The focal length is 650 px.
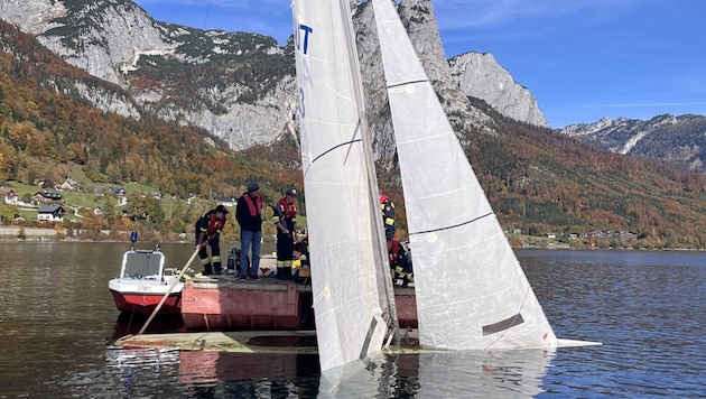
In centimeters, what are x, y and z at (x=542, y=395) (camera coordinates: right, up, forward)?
(415, -427, 1413)

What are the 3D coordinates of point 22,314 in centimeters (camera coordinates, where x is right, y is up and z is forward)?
(-1233, -429, 2416)

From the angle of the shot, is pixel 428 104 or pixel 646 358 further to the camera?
pixel 646 358

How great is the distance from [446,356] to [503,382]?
1.62 metres

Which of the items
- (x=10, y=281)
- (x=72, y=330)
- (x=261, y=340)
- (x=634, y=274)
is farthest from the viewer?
(x=634, y=274)

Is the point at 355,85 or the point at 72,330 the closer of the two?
the point at 355,85

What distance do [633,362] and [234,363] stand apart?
462 inches

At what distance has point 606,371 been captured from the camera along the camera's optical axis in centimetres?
1736

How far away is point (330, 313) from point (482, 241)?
4484 millimetres

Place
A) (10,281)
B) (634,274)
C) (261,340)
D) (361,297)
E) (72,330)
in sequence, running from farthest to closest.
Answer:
(634,274), (10,281), (72,330), (261,340), (361,297)

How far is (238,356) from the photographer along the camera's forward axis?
15945mm

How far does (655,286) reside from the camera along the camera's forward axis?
166ft

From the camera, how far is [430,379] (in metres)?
14.5

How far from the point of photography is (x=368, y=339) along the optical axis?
1417 centimetres

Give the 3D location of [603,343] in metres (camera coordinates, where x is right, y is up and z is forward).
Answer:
(8.71, -5.01, 22.48)

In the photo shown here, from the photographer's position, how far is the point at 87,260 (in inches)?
2264

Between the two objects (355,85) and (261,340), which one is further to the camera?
(261,340)

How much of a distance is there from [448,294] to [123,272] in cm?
1342

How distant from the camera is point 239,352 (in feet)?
53.3

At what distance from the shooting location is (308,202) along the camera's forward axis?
40.5 feet

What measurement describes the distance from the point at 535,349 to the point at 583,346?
5449 millimetres

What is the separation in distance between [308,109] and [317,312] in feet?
12.9

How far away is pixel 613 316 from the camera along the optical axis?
101 ft
